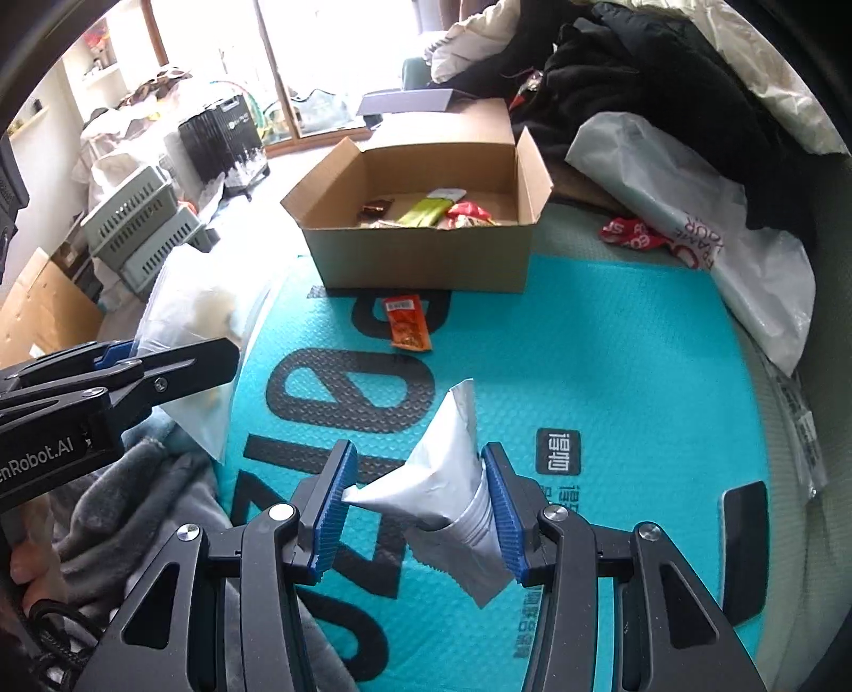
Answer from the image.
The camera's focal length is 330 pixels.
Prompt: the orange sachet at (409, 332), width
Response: roughly 1.4 in

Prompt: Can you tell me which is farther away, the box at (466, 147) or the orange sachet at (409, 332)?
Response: the box

